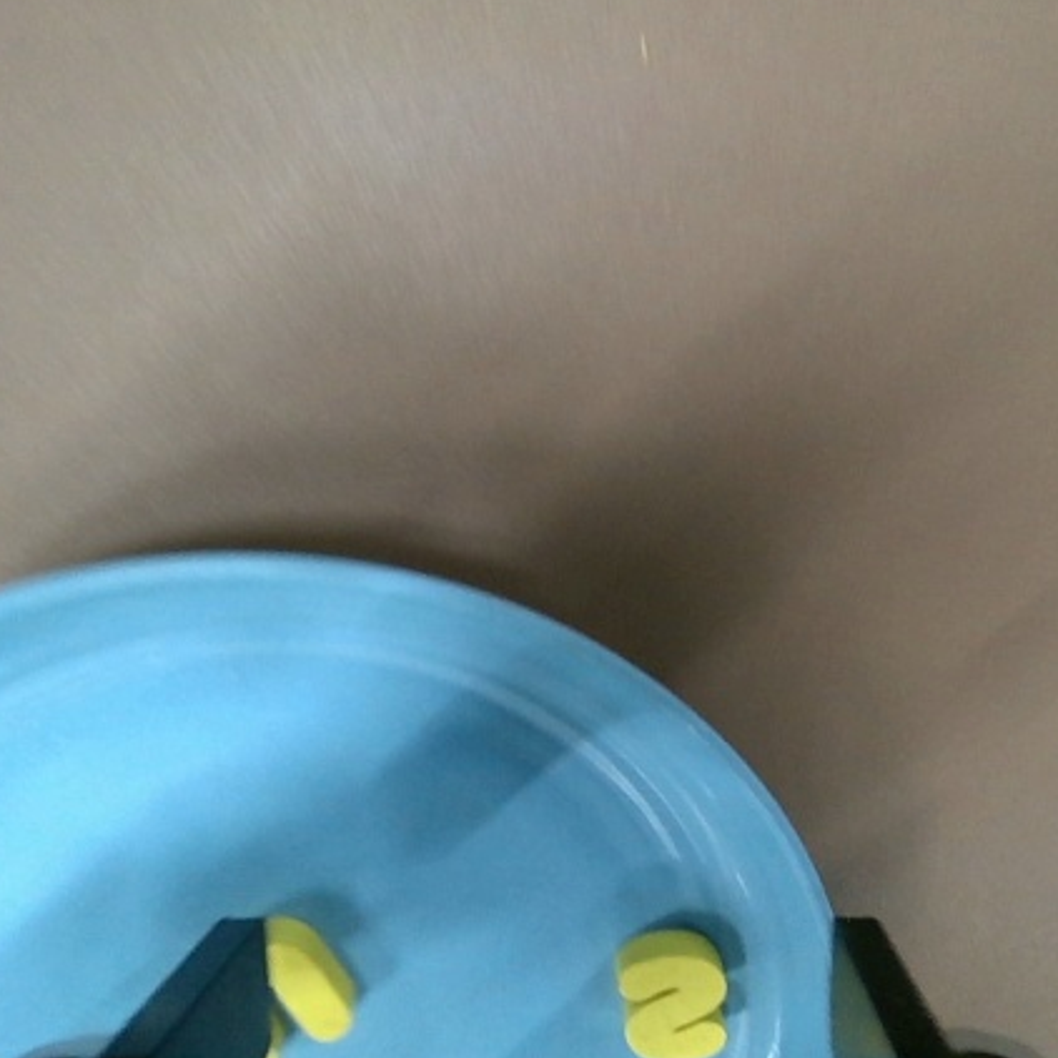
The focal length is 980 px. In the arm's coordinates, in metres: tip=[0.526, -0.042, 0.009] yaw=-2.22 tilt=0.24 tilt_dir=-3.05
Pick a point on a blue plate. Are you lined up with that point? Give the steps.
Blue plate: at (73, 768)
Where the gripper would land: (545, 896)
Offset right in the image ≈ -0.076 m
Offset up in the image ≈ 0.033 m
Image right, in the arm's axes = (cos(yaw), sin(yaw)) = (cos(-2.22), sin(-2.22)) = (-0.605, -0.797)
Image up, in the arm's axes = (-sin(yaw), cos(yaw)) = (0.797, -0.605)
Move = offset right × image right + offset up × image up = -0.076 × (-0.605, -0.797) + 0.033 × (0.797, -0.605) = (0.072, 0.041) m
Target = tip + move = (0.526, -0.042) + (0.072, 0.041) = (0.598, -0.001) m
Length of the move = √(0.072² + 0.041²) = 0.083 m
Lined up (within 0.02 m)? 0.083 ≥ 0.02, so no
